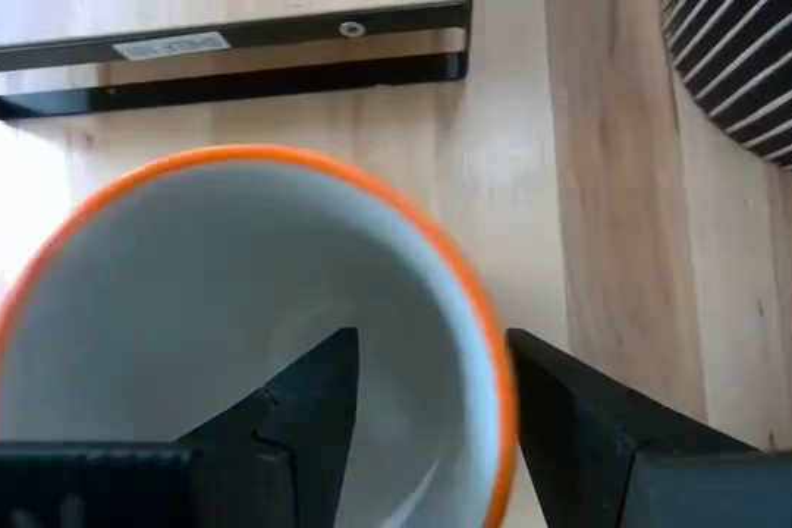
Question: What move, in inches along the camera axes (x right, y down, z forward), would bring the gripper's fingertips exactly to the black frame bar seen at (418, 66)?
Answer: (0.0, -3.8, 2.8)

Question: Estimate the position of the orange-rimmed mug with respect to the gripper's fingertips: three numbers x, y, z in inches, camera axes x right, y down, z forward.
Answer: (-2.7, -0.3, -0.2)

